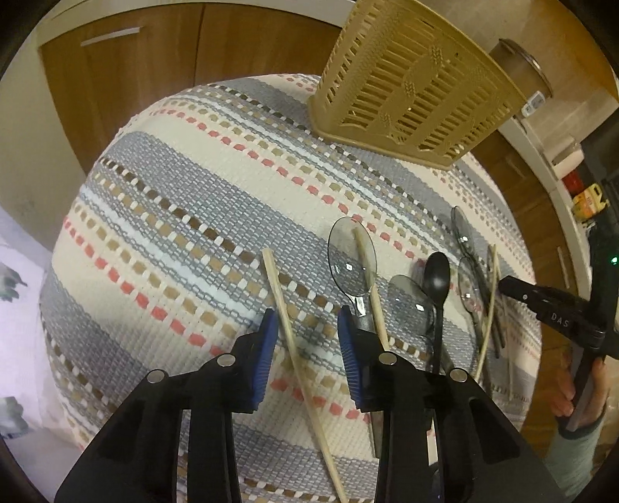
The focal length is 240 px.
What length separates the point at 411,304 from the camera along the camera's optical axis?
6.43 inches

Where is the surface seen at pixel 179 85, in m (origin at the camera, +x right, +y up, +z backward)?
(-0.236, 0.310, -0.300)

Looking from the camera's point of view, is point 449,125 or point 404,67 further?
point 449,125

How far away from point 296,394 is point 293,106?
0.774ft

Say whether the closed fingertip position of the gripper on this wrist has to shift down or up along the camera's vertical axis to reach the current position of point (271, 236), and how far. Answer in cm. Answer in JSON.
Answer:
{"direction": "up", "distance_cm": 4.7}

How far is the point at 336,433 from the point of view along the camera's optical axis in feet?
0.382

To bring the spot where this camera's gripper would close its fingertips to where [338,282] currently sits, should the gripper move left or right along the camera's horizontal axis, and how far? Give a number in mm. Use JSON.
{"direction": "right", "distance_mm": 19}

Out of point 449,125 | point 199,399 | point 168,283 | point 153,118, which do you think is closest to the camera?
point 199,399

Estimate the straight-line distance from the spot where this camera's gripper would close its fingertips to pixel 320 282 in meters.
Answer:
0.026

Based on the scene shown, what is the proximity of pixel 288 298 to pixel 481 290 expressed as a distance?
20.0cm

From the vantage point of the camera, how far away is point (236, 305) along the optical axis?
0.126 metres

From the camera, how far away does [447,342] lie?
164 millimetres

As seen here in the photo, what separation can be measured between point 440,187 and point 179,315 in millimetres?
267

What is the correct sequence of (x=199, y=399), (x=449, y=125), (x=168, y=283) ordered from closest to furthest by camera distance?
(x=199, y=399) → (x=168, y=283) → (x=449, y=125)

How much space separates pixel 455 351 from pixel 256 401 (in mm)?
175

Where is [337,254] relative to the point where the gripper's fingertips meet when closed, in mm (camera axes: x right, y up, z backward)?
(19, 36, -27)

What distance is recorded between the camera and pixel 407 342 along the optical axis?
5.99 inches

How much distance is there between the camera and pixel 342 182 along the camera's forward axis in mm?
181

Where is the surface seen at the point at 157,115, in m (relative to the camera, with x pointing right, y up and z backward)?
(-0.133, 0.122, -0.149)

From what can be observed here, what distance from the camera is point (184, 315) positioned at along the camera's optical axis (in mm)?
115

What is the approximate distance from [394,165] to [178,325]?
0.224m

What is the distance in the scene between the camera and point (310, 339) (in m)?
0.133

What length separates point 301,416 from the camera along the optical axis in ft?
0.379

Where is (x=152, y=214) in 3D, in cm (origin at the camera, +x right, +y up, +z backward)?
(-9.9, 2.7, -12.5)

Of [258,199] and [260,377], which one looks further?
[258,199]

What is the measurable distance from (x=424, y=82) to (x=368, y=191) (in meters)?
0.104

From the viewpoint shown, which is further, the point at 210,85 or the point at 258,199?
the point at 210,85
